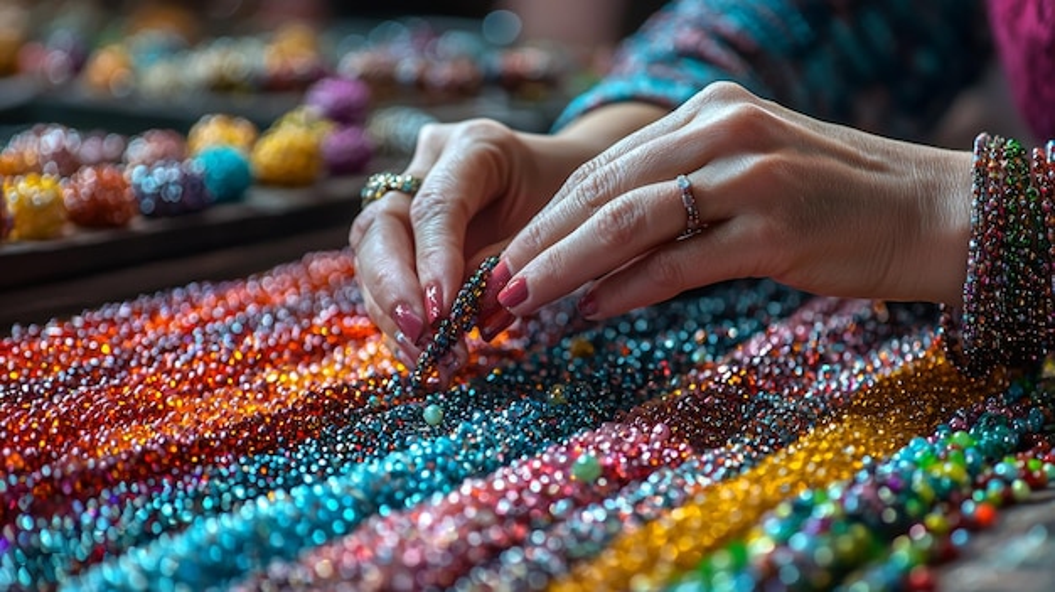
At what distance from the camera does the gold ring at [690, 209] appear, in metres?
0.479 metres
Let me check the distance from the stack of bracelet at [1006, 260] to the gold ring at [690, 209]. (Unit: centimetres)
9.3 centimetres
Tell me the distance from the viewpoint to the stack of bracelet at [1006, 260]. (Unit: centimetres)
48.7 centimetres
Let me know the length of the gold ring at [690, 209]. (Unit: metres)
0.017 metres
